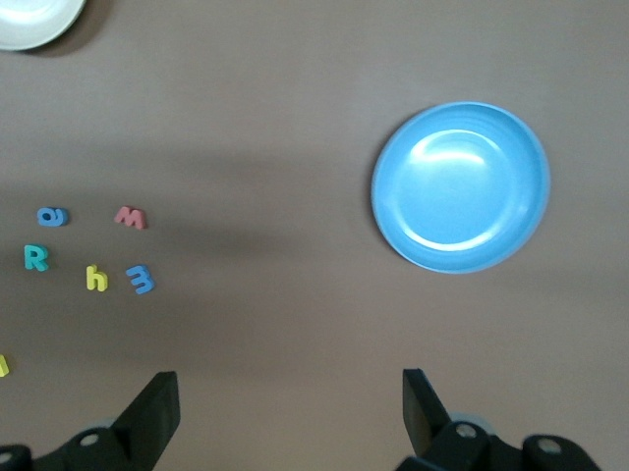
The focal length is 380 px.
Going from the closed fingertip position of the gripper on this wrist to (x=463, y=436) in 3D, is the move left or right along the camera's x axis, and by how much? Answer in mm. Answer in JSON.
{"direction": "right", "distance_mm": 50}

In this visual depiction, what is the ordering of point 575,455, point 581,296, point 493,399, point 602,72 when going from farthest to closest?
point 493,399 > point 581,296 > point 602,72 > point 575,455

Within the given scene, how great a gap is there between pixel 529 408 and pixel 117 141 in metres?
0.65

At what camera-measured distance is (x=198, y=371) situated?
533 millimetres

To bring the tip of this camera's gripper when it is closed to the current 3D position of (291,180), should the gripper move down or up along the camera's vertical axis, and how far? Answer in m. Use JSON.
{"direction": "up", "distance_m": 0.129}

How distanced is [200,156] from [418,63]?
0.899 ft

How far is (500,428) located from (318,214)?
1.314 ft

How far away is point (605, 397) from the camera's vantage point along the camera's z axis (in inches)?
20.29

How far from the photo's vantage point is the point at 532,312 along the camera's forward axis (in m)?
0.49

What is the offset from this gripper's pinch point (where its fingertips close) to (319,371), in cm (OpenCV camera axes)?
(1.5, 12.6, 36.1)

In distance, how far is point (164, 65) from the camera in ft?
1.43

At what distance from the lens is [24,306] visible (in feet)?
1.71

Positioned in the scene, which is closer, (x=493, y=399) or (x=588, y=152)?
(x=588, y=152)

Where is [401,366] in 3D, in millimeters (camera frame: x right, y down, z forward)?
(115, 177, 517)

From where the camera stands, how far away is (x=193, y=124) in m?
0.45

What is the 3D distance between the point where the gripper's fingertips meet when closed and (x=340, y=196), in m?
0.32

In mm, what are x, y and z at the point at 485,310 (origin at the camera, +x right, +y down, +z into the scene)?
(218, 96, 492)

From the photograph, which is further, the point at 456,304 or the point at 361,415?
the point at 361,415

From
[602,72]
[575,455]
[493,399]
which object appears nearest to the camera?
[575,455]

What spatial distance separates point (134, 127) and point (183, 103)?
0.07 m

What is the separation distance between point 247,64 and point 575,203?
422mm

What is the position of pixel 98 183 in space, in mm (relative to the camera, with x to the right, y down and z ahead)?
(-273, -68, 472)

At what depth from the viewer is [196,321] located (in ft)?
1.69

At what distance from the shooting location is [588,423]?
0.53 meters

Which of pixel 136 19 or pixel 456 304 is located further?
pixel 456 304

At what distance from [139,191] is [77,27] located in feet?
0.64

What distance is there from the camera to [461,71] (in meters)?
0.42
